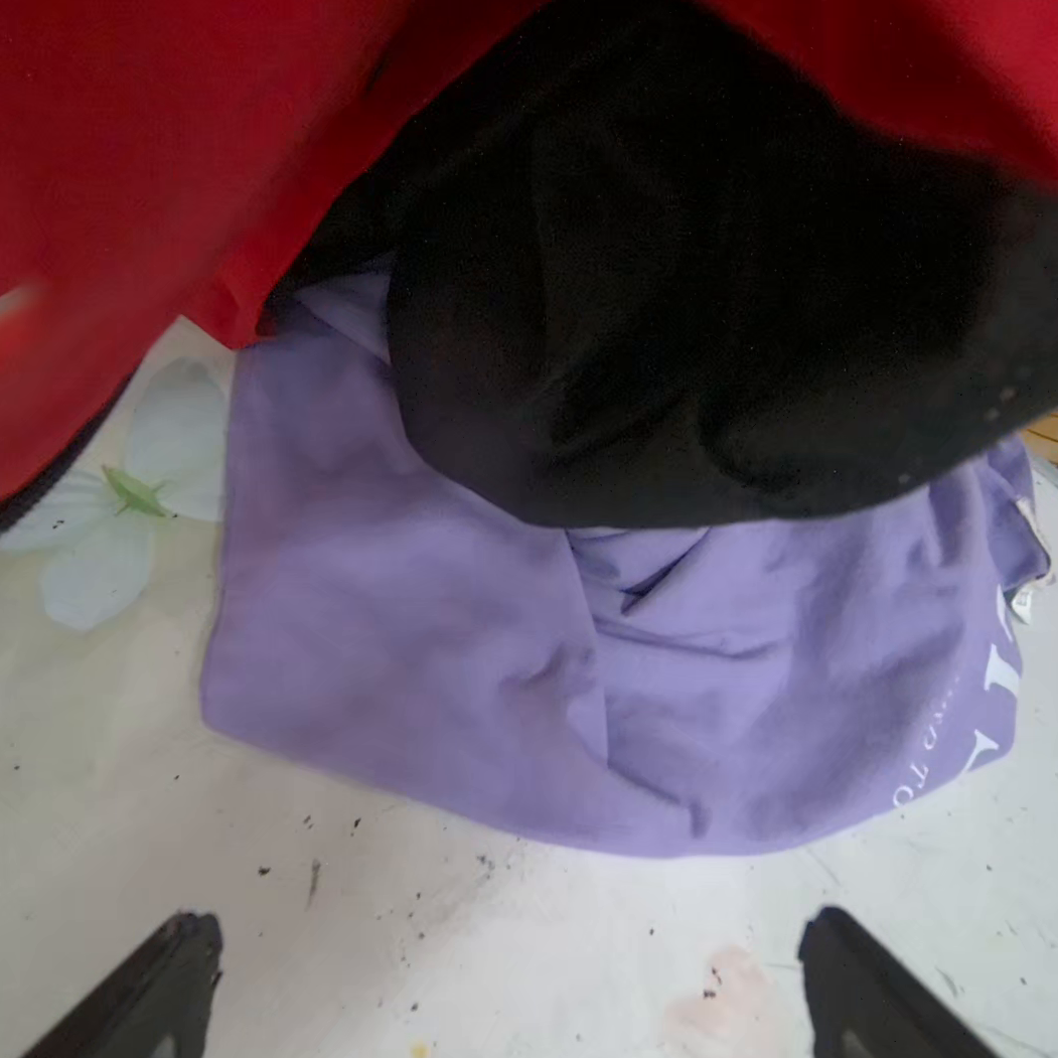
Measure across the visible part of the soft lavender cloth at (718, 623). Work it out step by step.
Physical size ≈ 28.4 cm
Opposite edges: (224, 495), (1018, 701)
Size in the image = √((1018 - 224)² + (701 - 495)²) = 820 px
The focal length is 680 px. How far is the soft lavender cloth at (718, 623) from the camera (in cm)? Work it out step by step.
Distance = focal length × physical size / size in the image = 680 × 28.4 / 820 = 23.6 cm
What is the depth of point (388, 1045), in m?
0.179
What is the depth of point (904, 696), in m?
0.221
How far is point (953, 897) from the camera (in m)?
0.220
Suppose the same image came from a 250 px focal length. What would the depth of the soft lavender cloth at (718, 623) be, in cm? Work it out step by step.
Distance = focal length × physical size / size in the image = 250 × 28.4 / 820 = 8.7 cm
